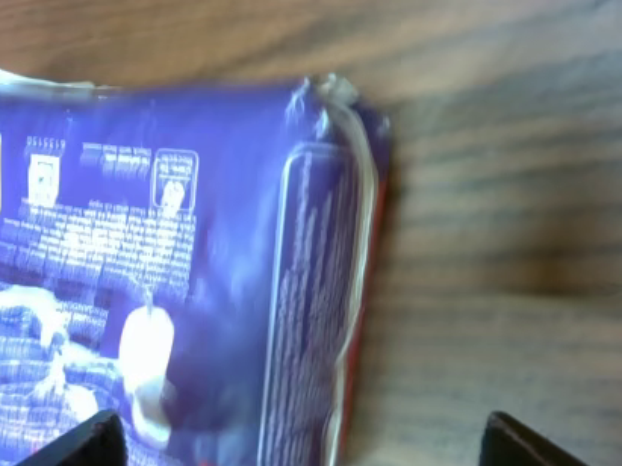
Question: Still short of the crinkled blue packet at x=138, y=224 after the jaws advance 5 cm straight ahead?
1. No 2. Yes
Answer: 1

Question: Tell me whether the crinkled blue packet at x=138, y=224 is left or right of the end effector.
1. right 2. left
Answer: 2

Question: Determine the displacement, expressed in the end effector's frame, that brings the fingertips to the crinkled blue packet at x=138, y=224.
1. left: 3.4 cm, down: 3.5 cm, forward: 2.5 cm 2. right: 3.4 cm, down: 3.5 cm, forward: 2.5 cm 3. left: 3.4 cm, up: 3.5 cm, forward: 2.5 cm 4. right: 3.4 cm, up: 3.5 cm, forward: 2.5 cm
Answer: 3

